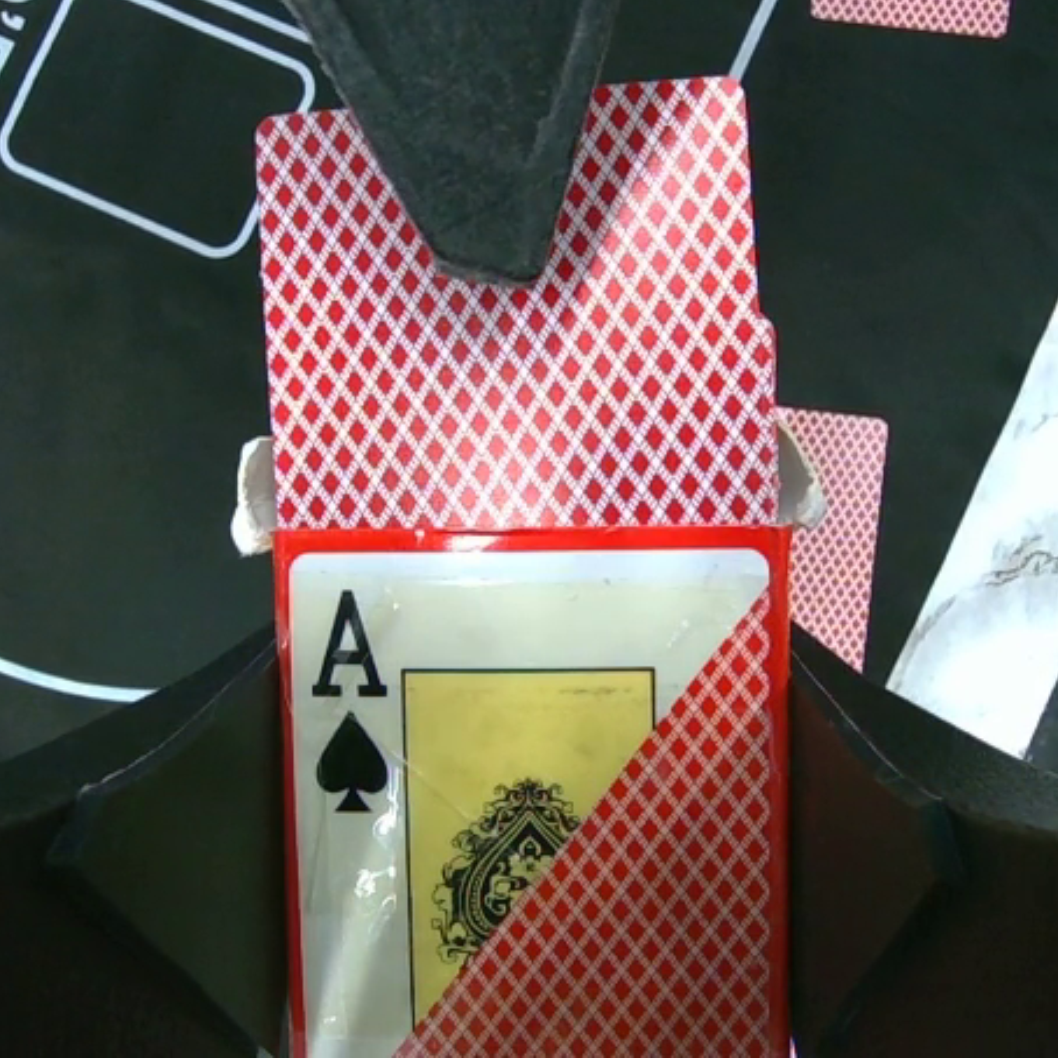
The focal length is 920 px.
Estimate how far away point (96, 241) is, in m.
0.302
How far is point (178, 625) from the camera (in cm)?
29.5
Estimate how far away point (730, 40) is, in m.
0.294
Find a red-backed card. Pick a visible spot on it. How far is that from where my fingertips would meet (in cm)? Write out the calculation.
Where the fingertips would meet: pixel (539, 625), depth: about 14.9 cm
Red-backed card: pixel (597, 395), depth: about 11.3 cm
Ahead = object depth - fingertip depth = 11.3 - 14.9 = -3.6 cm
Right of the fingertips: about 0.9 cm
Down from the fingertips: about -3.3 cm
Distance = sqrt(ahead^2 + right^2 + down^2) = sqrt((-3.6)^2 + 0.9^2 + (-3.3)^2) = 5.0 cm
